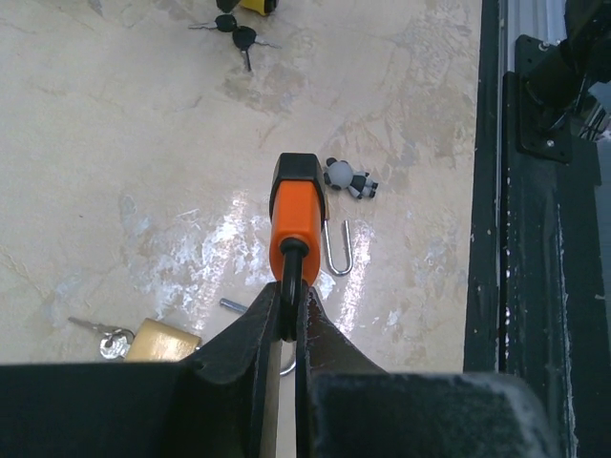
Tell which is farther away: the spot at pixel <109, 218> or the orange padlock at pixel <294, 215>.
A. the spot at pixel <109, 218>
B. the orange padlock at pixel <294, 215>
A
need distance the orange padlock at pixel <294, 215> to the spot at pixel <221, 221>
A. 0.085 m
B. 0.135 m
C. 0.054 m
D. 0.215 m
D
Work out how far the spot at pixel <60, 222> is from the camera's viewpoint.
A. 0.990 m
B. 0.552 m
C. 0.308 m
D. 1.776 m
C
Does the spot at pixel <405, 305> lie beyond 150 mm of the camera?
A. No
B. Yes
B
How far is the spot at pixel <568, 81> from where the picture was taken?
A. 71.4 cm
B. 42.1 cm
B
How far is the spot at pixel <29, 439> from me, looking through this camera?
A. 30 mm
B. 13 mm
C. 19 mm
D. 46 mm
A
